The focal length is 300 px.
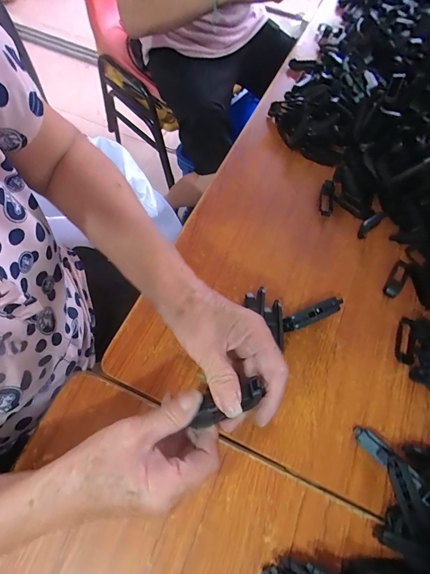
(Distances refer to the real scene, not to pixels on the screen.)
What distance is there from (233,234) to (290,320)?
14.1 centimetres

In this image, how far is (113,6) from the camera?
2.419ft

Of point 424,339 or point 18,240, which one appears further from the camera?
point 424,339

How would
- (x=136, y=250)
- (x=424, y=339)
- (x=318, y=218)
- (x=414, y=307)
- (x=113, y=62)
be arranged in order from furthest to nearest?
1. (x=113, y=62)
2. (x=318, y=218)
3. (x=414, y=307)
4. (x=424, y=339)
5. (x=136, y=250)

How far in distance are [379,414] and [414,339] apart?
0.095m

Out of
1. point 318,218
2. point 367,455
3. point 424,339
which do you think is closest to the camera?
point 367,455

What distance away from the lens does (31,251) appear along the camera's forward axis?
28.3 centimetres

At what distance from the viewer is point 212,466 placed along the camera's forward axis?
215 millimetres

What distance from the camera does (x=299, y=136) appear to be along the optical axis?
1.532 feet

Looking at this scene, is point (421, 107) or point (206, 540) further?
point (421, 107)

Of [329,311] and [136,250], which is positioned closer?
[136,250]

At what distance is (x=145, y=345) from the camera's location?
332 mm

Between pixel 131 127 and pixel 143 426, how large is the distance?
1038 mm

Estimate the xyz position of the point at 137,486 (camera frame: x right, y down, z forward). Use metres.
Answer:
(-0.050, 0.130, 0.193)

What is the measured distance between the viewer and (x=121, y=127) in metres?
1.034

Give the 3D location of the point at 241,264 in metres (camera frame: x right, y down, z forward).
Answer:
(0.033, -0.029, 0.379)

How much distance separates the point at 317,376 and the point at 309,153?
0.343 metres

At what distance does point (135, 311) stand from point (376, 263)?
0.315m

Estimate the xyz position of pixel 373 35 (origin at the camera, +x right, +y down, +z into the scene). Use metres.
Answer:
(0.272, -0.430, 0.507)

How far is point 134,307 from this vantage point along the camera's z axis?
34.6 centimetres

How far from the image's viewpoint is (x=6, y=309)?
0.839 feet

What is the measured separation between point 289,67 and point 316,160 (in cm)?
21.7

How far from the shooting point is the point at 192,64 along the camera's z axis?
0.702 metres
